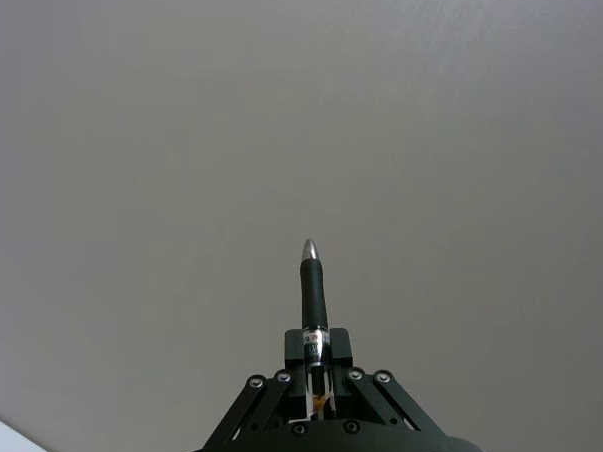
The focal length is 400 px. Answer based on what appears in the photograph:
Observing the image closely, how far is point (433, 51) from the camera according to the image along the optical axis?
28.5 cm

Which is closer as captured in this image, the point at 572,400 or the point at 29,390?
the point at 572,400

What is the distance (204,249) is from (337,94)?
0.497 feet

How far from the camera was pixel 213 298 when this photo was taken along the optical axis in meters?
0.293

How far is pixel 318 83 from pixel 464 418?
263 mm

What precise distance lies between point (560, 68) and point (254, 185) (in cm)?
23.6

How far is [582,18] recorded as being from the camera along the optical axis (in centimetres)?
27.6

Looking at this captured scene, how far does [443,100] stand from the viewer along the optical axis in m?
0.283

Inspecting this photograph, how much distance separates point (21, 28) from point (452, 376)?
1.377 ft

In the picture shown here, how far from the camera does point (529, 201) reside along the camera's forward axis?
0.275 m

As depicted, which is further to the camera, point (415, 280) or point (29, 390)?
point (29, 390)

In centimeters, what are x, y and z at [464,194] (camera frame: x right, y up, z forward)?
(11.7, 2.3, 28.0)

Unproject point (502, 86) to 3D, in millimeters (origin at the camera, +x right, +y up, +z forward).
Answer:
(145, 101, 280)

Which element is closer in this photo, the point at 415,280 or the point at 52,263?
the point at 415,280

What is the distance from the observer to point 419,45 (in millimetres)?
286

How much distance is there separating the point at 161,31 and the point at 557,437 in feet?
1.352

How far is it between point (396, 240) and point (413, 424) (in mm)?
168

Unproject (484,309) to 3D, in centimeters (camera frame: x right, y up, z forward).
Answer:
(12.9, -5.9, 27.5)

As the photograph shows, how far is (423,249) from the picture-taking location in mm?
281

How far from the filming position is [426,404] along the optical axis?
27.7cm

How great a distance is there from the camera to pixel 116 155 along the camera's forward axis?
0.302 metres
